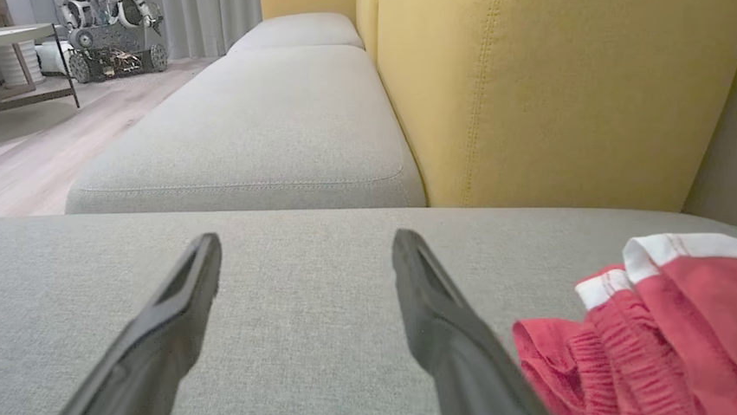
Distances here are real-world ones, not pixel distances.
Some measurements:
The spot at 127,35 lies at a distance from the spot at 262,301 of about 343.1 cm.
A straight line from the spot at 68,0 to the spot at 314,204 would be 353.9 cm long.
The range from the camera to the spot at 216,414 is 22.7 cm.
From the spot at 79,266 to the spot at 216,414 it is 21.4 cm.
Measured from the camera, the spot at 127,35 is 295.1 cm away.
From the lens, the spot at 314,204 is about 60.3 cm away.
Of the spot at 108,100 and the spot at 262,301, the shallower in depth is the spot at 262,301.
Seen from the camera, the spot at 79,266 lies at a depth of 34.1 cm.
